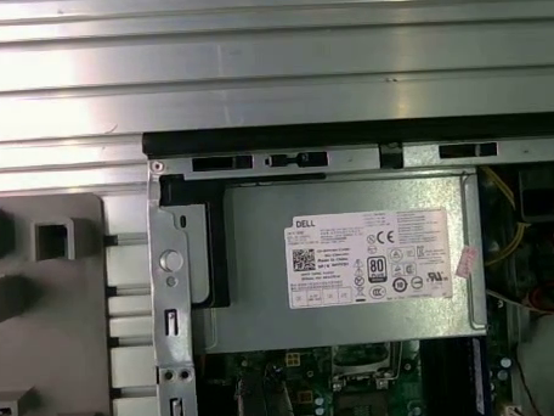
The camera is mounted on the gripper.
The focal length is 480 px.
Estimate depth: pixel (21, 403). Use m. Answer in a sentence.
The estimated depth of pixel (21, 403) from the camera is 0.336 meters.
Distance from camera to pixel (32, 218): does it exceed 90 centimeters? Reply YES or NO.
NO
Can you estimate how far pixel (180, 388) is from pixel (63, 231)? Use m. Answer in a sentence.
The distance separating pixel (63, 231) and pixel (180, 388) is roughly 0.197 meters.
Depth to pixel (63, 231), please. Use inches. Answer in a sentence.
Pixel (63, 231) sits 13.7 inches from the camera.
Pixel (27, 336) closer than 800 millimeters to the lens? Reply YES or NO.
YES
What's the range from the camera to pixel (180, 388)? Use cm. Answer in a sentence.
The z-distance from the camera to pixel (180, 388) is 20.4 centimeters.
